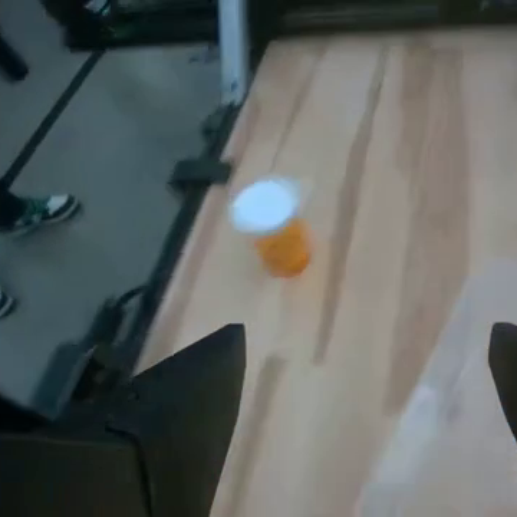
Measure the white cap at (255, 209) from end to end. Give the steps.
True span ~ 4.7 cm
Edges: (232, 218), (298, 195)
Span in pixels = sqrt((298 - 232)**2 + (218 - 195)**2) = 70 px
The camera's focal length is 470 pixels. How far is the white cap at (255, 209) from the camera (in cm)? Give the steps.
Distance from the camera = focal length * true span / span in pixels = 470 * 4.7 / 70 = 31.6 cm
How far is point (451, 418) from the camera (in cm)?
28.2
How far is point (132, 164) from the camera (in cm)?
174.5
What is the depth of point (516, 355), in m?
0.093
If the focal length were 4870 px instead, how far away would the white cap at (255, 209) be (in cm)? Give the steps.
Distance from the camera = focal length * true span / span in pixels = 4870 * 4.7 / 70 = 327.0 cm
